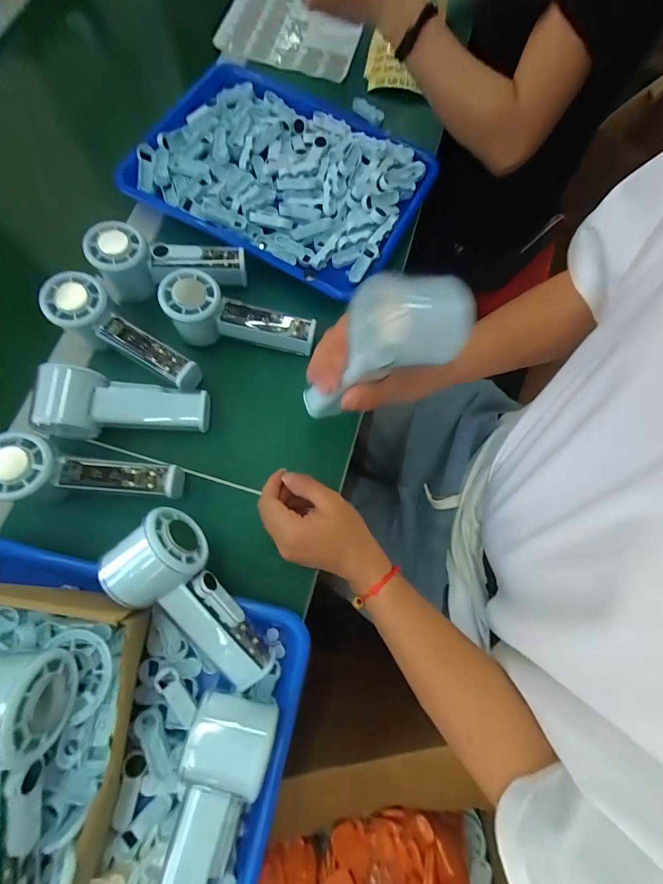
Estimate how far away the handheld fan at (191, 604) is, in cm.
28.7
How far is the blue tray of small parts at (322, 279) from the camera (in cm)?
43.5
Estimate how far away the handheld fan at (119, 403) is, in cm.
34.3
